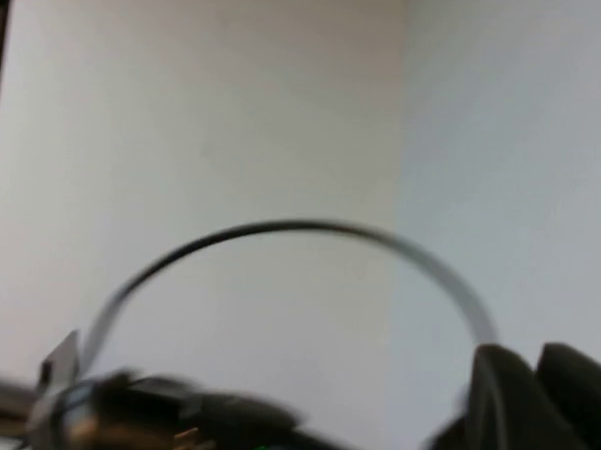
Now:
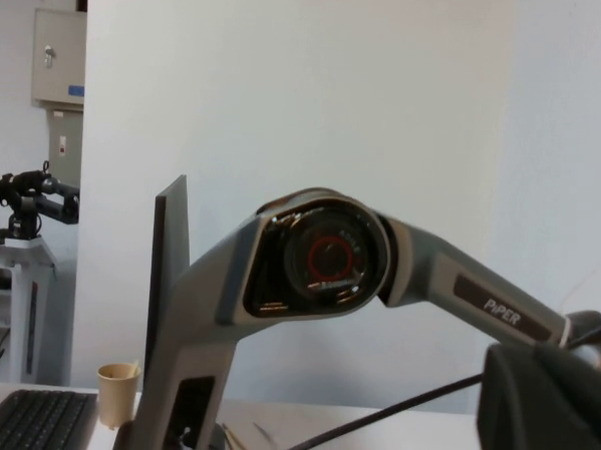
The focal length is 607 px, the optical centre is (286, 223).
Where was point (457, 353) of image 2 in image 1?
out of view
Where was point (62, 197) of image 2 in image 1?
out of view
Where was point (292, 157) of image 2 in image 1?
[189, 308]
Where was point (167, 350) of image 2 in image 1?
out of view
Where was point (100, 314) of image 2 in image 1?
out of view
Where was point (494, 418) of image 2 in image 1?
on the gripper
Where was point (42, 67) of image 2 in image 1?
out of view
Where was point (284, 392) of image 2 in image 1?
out of view
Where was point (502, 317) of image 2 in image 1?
out of view
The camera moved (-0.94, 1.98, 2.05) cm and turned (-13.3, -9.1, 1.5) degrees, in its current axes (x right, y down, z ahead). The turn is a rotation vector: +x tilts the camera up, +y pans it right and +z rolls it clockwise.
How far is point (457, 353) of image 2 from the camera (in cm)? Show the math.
Match in image 1: out of view, so can't triangulate
Depth ≈ 133.6 cm
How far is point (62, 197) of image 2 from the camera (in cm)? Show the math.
Match in image 1: out of view, so can't triangulate
Depth ≈ 197.9 cm
